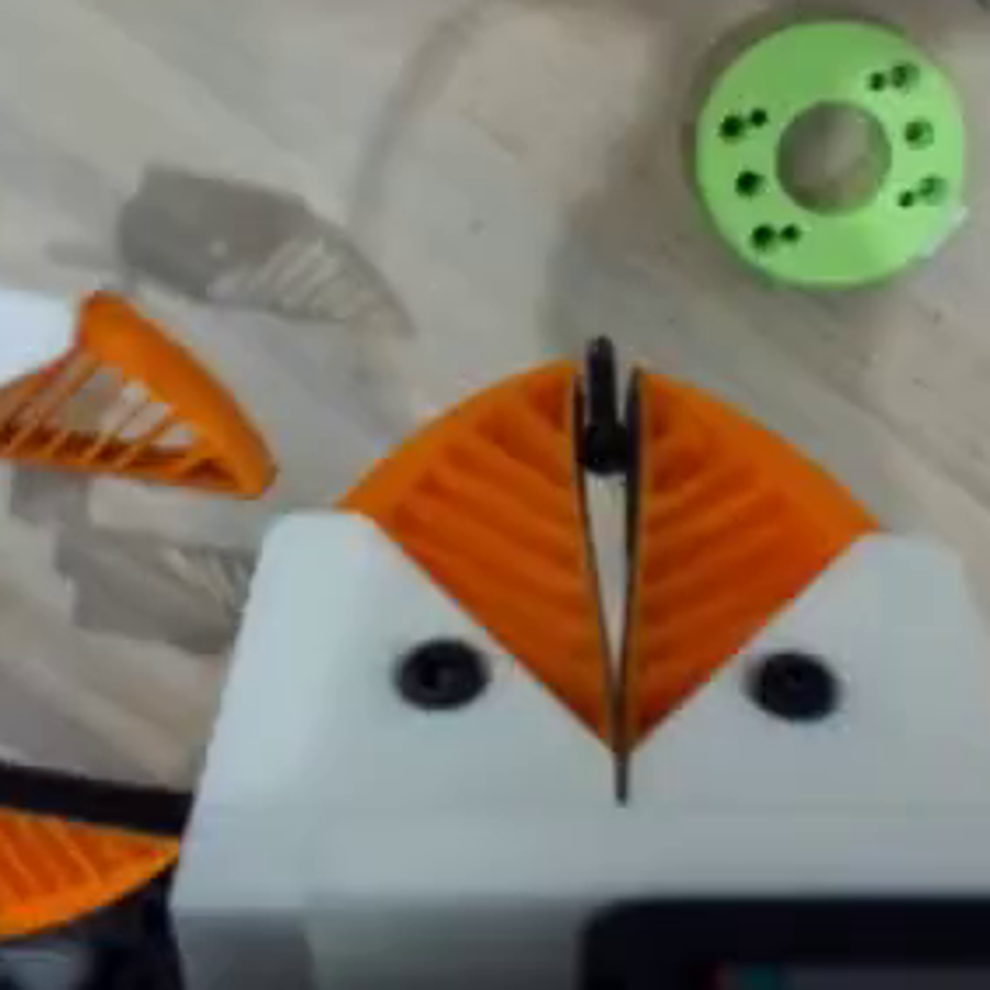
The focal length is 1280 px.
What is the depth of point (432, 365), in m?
0.46
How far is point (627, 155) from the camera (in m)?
0.44
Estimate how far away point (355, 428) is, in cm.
46.5
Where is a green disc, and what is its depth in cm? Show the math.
Pixel: (830, 61)
Endpoints: (694, 153), (963, 153)
Size in the image = 963 - 694 = 269 px
Real size ≈ 8.8 cm
Depth = focal length × real size / size in the image = 1280 × 8.8 / 269 = 41.9 cm
